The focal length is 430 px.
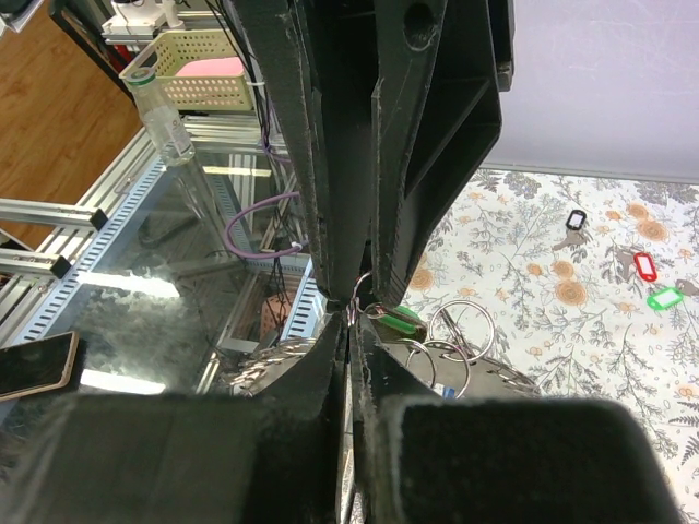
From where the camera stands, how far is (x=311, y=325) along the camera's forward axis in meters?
0.568

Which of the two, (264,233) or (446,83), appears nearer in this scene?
(446,83)

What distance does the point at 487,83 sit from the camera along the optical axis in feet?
0.451

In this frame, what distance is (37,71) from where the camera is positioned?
1.770 m

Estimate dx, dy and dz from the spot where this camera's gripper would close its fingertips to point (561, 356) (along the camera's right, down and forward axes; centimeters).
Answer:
(25.3, 9.0, 36.5)

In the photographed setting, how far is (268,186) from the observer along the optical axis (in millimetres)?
758

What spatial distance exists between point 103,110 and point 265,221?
1884mm

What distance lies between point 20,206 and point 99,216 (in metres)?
0.155

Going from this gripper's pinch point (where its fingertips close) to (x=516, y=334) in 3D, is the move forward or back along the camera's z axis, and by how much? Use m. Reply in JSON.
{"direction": "forward", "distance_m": 0.387}

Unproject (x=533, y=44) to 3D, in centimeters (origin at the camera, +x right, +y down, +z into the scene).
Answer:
(26.9, -33.3, 63.1)

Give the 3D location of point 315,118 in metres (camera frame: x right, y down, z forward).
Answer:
(-0.011, -0.043, 0.125)

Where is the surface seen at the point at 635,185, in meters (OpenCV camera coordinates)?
(0.456, -0.133, 0.684)

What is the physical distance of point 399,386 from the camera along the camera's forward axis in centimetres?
8.2

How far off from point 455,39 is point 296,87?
0.165ft

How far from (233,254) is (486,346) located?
393 millimetres

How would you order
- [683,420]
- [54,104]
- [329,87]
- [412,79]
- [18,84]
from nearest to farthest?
[412,79] → [329,87] → [683,420] → [18,84] → [54,104]

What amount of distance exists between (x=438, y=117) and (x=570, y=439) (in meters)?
0.121

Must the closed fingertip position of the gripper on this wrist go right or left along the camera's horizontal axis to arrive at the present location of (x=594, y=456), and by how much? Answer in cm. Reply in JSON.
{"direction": "right", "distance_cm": 1.9}

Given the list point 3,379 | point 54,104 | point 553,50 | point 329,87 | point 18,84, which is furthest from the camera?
point 54,104

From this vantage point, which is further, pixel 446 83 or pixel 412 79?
pixel 446 83

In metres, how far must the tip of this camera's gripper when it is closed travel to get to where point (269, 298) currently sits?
0.470

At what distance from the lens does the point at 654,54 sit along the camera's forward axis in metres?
0.606

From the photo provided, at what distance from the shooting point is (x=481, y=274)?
0.600 metres

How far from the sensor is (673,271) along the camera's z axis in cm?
57.6

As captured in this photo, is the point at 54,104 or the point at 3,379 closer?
the point at 3,379

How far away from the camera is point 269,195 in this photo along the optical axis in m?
0.741

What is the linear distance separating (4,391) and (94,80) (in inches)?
79.43
